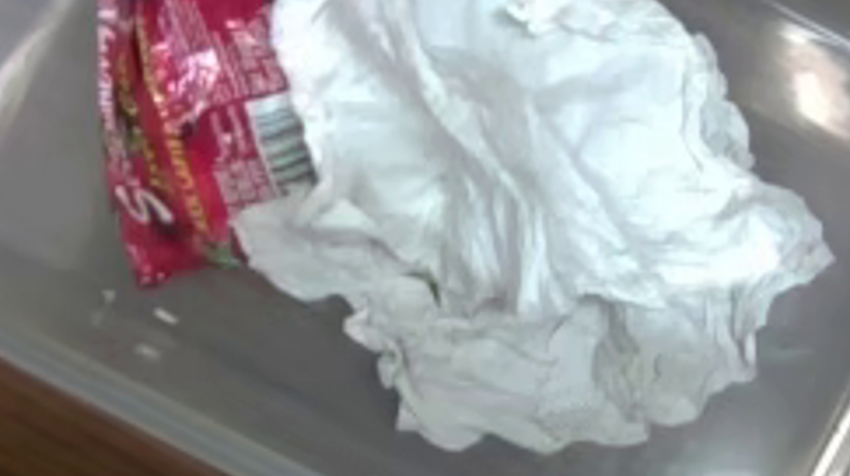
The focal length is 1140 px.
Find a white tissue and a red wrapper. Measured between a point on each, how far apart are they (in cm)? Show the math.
White tissue: at (540, 222), depth ~ 28.7 cm
Red wrapper: at (197, 113), depth ~ 29.7 cm
Offset across the image ~ 9.4 cm
Depth offset = 29.7 - 28.7 = 1.0 cm
Straight-line distance = sqrt(offset across the image**2 + depth offset**2) = sqrt(9.4**2 + 1.0**2) = 9.5 cm
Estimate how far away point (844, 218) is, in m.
0.324
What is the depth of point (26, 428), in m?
0.318
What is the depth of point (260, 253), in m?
0.297
